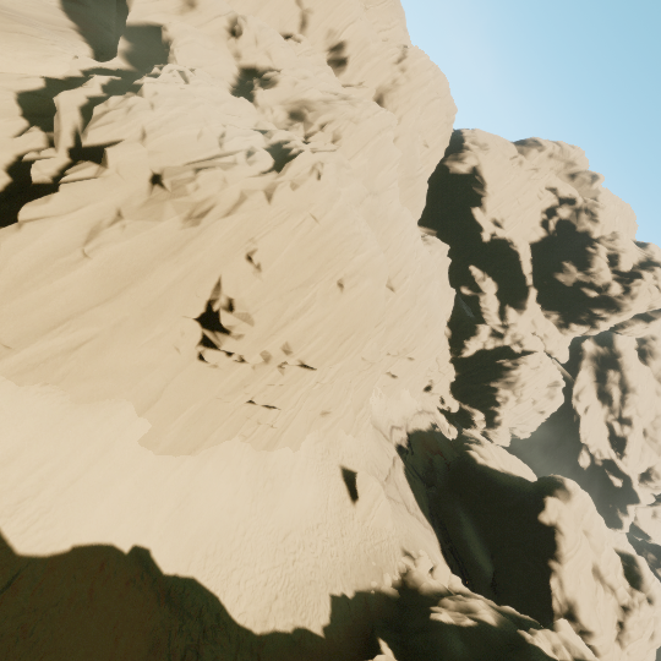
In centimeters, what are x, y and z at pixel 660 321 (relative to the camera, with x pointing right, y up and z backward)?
(4991, 152, -6048)

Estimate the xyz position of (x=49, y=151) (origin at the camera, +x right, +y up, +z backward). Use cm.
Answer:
(-988, 632, -1335)

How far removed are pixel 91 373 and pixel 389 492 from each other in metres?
25.2

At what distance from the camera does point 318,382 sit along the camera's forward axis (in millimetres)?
20330

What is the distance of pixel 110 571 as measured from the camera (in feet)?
37.6

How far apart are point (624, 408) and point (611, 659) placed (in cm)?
4977

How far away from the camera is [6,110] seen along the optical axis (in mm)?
13970

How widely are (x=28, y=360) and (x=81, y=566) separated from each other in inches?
227

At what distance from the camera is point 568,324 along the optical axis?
58.0 meters

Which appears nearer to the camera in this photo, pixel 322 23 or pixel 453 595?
pixel 453 595

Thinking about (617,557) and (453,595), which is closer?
(453,595)

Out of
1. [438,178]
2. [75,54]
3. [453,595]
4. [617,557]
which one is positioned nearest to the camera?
[75,54]

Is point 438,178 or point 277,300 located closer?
point 277,300

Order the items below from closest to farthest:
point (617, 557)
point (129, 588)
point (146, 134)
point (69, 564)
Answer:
1. point (69, 564)
2. point (129, 588)
3. point (146, 134)
4. point (617, 557)

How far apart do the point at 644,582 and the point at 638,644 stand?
14.6ft

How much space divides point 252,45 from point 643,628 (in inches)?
2004

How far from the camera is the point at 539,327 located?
2241 inches

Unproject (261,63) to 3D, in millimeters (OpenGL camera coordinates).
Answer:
(-4412, 17032, -24298)

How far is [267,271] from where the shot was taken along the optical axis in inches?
571

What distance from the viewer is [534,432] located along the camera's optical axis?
6715cm

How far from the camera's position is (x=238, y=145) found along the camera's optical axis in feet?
53.2

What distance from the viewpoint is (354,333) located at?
56.1 ft

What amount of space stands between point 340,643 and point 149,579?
9.61 m
